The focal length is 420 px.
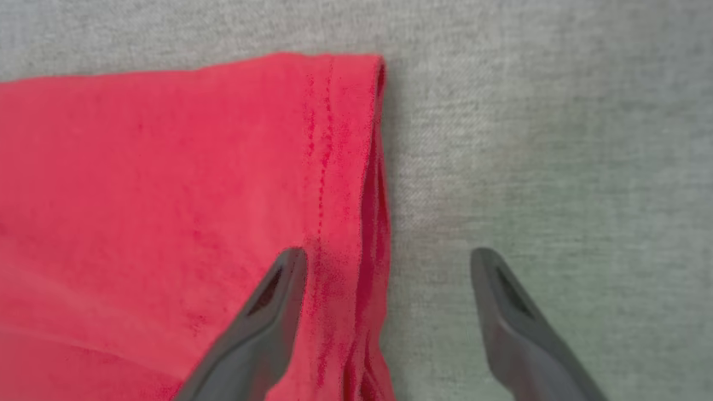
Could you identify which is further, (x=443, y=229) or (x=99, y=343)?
(x=99, y=343)

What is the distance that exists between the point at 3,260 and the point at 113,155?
2.49 inches

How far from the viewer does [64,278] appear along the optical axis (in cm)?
14.9

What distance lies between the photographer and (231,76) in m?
0.126

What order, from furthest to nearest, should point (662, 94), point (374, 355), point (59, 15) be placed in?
point (59, 15) > point (374, 355) > point (662, 94)

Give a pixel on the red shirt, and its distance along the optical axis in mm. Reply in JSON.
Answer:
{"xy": [94, 233], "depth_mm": 145}

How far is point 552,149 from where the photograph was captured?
108mm

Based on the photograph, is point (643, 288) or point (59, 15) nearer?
point (643, 288)

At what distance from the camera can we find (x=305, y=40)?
0.123 metres

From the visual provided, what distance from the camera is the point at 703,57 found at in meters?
0.096

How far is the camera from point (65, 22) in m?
0.149

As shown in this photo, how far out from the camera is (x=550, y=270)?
0.363 feet

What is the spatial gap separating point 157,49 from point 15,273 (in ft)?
0.322

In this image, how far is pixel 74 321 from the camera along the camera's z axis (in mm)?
157

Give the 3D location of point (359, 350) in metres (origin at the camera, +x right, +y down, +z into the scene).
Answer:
(0.001, 0.044, 0.119)

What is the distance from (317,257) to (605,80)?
0.289 ft

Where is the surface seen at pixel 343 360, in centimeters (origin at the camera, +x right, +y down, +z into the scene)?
(-0.4, 4.7, 11.9)

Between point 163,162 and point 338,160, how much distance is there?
0.197 feet
